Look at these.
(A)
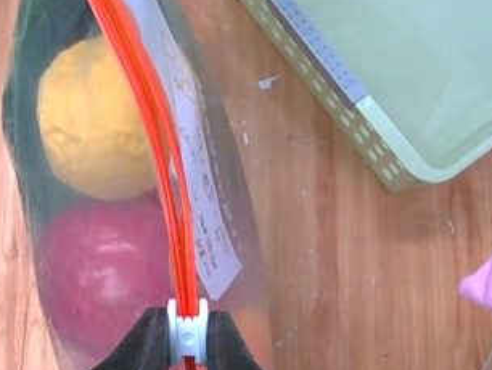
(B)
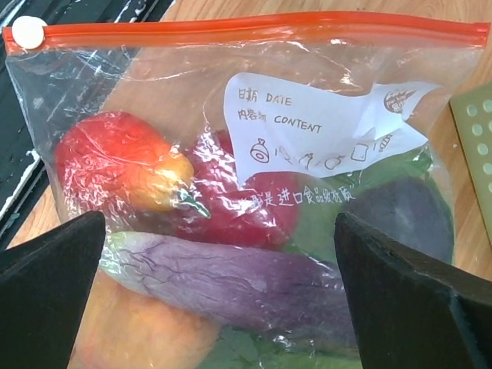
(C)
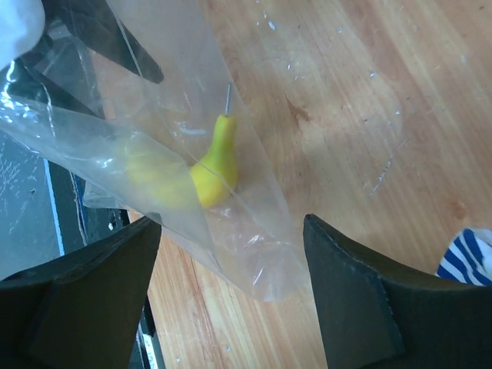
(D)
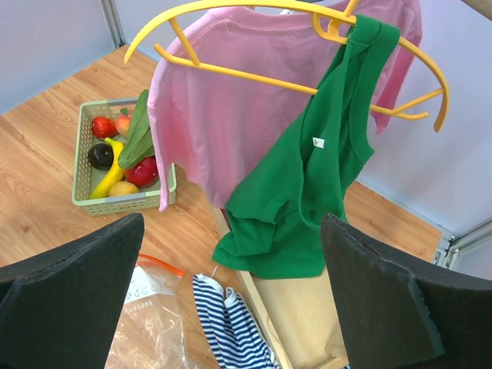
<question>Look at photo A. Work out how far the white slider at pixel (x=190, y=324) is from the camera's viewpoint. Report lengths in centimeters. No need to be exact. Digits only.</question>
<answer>14</answer>
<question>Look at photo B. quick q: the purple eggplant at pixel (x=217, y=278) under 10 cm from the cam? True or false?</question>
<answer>false</answer>
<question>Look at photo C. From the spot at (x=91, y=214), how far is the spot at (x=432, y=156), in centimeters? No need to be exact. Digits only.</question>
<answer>34</answer>
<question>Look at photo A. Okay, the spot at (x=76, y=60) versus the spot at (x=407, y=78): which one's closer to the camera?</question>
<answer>spot at (x=76, y=60)</answer>
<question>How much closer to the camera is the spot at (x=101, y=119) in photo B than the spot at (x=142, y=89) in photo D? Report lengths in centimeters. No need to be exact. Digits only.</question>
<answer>72</answer>
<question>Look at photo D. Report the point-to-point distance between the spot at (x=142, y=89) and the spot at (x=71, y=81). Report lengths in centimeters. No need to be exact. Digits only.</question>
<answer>22</answer>
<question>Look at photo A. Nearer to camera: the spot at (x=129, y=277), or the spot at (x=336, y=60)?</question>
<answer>spot at (x=129, y=277)</answer>
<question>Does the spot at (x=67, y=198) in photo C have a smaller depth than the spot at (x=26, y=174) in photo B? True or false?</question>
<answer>false</answer>
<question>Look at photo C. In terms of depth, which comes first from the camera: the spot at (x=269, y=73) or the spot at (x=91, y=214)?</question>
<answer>spot at (x=269, y=73)</answer>
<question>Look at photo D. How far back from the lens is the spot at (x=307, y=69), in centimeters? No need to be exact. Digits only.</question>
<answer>39</answer>
